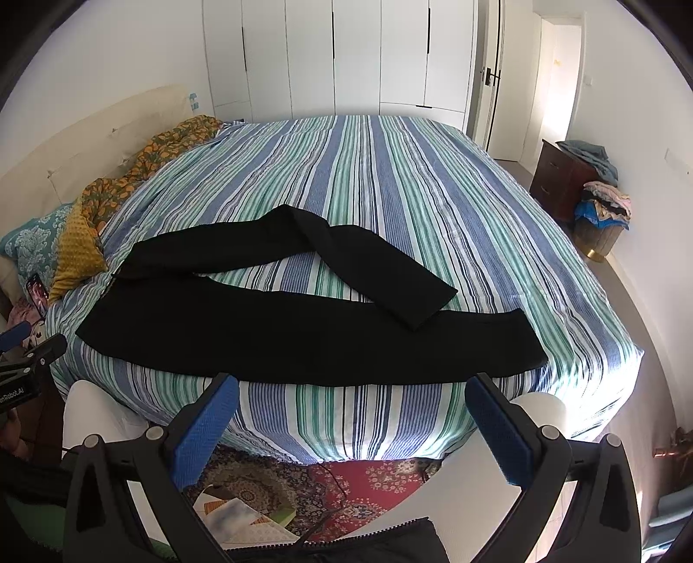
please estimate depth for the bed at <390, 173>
roughly 78.7 cm
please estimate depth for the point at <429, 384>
roughly 32.7 cm
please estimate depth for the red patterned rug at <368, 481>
roughly 62.3 cm
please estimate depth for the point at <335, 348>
roughly 36.5 cm
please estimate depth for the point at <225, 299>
roughly 44.8 cm
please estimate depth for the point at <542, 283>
roughly 46.7 cm
